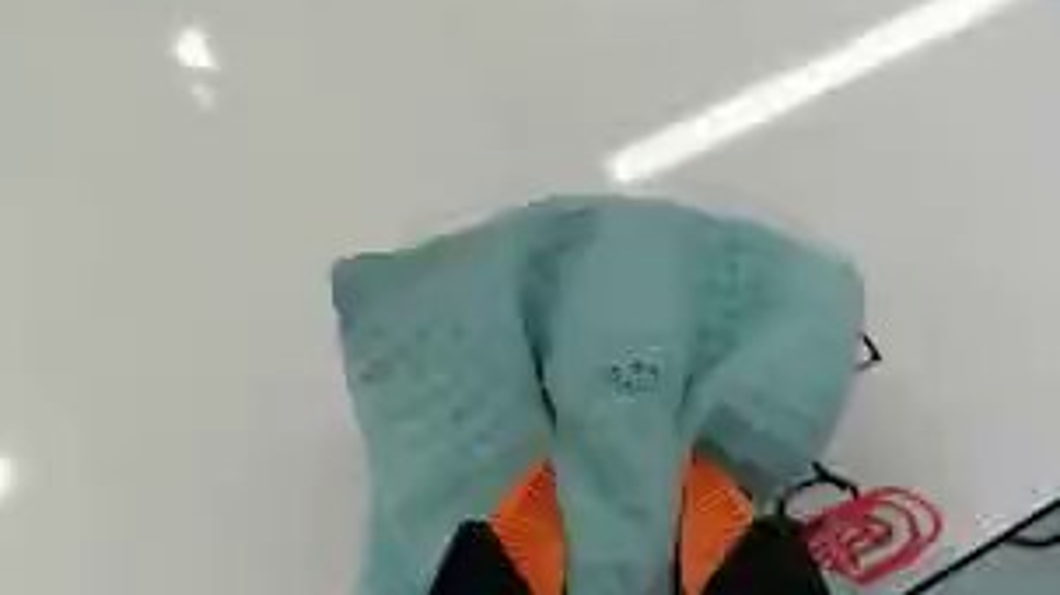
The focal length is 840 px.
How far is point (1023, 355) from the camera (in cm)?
27.4
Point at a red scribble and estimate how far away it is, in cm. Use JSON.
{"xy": [872, 533], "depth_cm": 25.9}
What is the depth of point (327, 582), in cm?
25.4
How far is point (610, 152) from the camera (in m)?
0.30
